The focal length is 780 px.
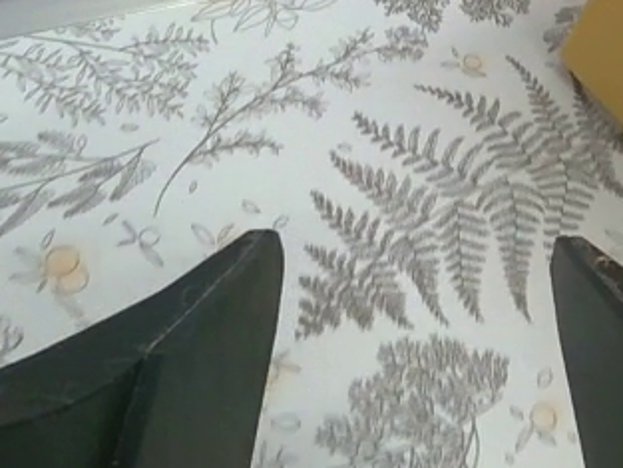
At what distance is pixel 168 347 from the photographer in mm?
93

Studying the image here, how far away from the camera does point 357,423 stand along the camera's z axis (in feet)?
0.875

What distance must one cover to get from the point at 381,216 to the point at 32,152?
0.418ft

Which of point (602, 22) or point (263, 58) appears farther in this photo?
point (263, 58)

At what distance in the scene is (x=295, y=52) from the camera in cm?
31.3

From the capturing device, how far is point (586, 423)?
0.394ft

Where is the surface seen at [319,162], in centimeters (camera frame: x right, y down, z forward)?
(0.3, -2.7, 29.8)

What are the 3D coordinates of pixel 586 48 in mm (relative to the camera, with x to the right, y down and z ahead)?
(107, -72, 289)

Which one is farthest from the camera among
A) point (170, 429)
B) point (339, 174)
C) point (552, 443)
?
point (339, 174)

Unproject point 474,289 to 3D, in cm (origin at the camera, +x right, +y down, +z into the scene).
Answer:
(6.0, 2.0, 28.3)

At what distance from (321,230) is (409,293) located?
39mm

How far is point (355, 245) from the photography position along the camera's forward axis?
0.287 meters

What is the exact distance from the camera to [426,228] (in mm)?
291

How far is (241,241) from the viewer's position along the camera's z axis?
142 millimetres

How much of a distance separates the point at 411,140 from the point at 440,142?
0.039ft

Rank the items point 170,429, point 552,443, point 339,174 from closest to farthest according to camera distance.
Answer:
1. point 170,429
2. point 552,443
3. point 339,174

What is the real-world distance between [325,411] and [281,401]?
0.049ft

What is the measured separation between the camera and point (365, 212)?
29.2 centimetres

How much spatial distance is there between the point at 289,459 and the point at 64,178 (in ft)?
0.413

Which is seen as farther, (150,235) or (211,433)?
(150,235)

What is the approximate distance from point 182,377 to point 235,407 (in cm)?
2.8

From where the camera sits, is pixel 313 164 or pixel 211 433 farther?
pixel 313 164

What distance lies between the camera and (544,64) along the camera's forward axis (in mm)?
317
